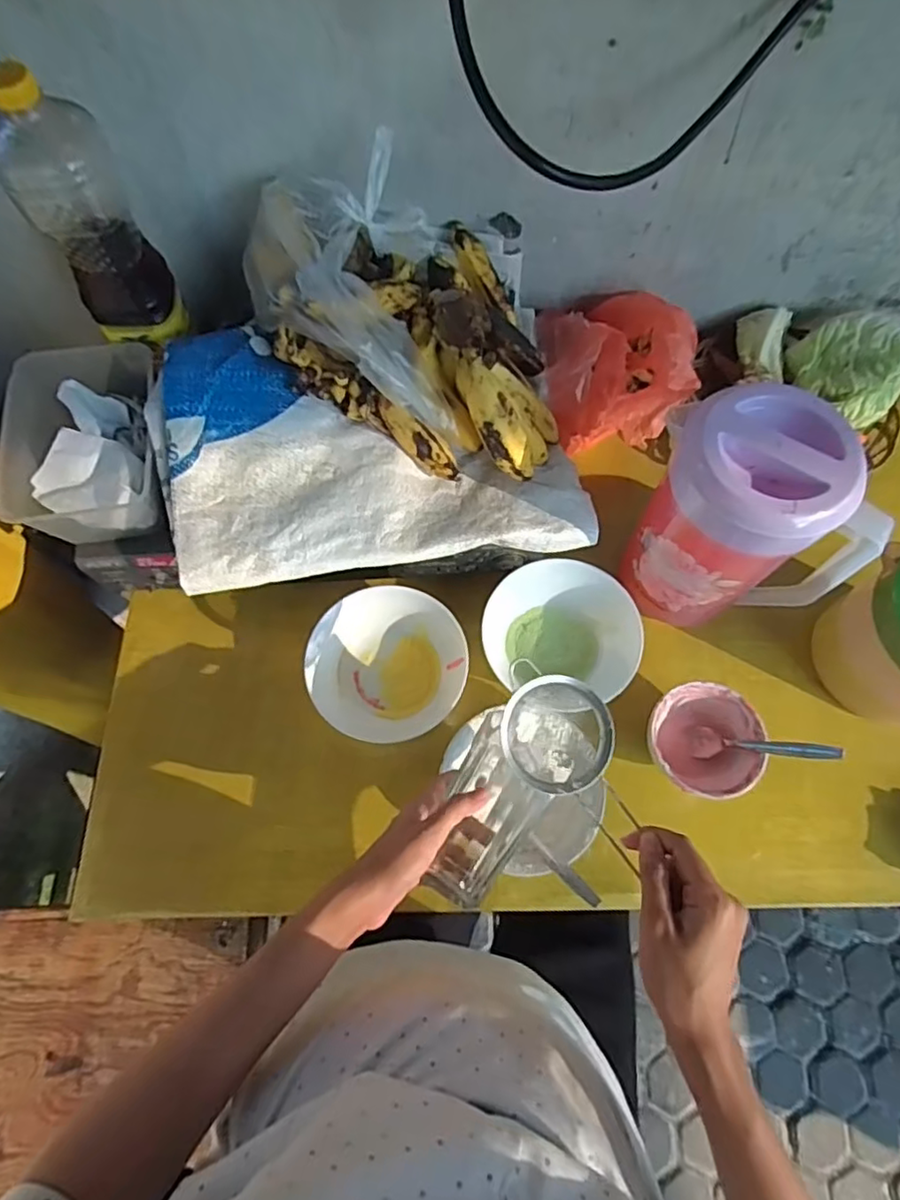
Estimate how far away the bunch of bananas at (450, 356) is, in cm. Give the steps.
Edges: (347, 263), (559, 441)
True span ≈ 23.5 cm
Span in pixels = √((559 - 347)² + (441 - 263)²) = 277 px
Focal length ≈ 620 px
Depth = focal length · true span / span in pixels = 620 · 23.5 / 277 = 52.6 cm
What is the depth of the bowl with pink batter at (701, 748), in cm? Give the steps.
Edges: (648, 737), (766, 737)
True span ≈ 10.7 cm
Span in pixels = 766 - 648 = 118 px
Depth = focal length · true span / span in pixels = 620 · 10.7 / 118 = 56.2 cm
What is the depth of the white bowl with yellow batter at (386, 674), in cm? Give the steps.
Edges: (303, 665), (469, 665)
True span ≈ 15.8 cm
Span in pixels = 469 - 303 = 166 px
Depth = focal length · true span / span in pixels = 620 · 15.8 / 166 = 59.0 cm
